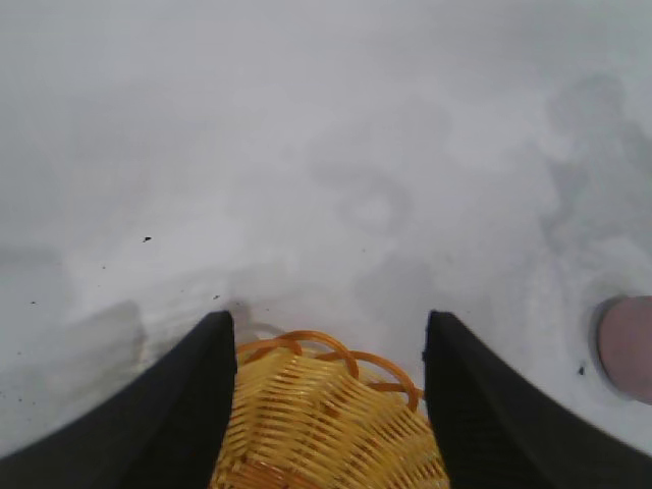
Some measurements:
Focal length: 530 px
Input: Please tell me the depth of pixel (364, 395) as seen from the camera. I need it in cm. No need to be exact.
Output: 22cm
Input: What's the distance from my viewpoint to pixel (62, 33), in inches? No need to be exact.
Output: 9in
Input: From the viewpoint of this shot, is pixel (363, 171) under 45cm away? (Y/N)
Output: Y
